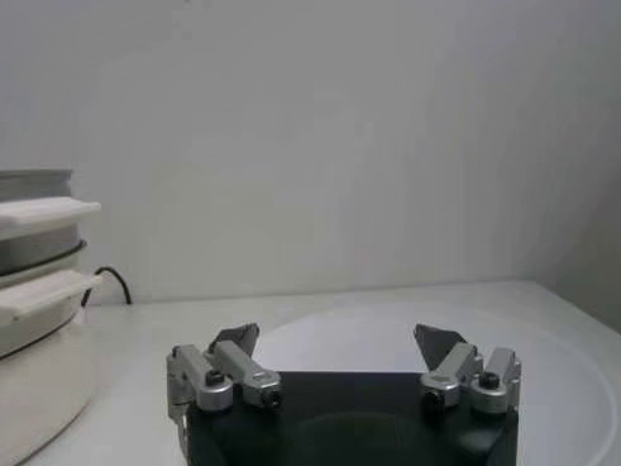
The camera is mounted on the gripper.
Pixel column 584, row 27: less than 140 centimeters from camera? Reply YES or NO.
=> YES.
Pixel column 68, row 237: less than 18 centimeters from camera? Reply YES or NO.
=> NO.
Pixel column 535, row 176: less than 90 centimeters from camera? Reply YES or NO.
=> YES.
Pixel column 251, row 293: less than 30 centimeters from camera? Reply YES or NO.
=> NO.
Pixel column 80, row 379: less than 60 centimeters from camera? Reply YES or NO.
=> YES.
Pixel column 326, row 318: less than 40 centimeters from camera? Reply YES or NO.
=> NO.
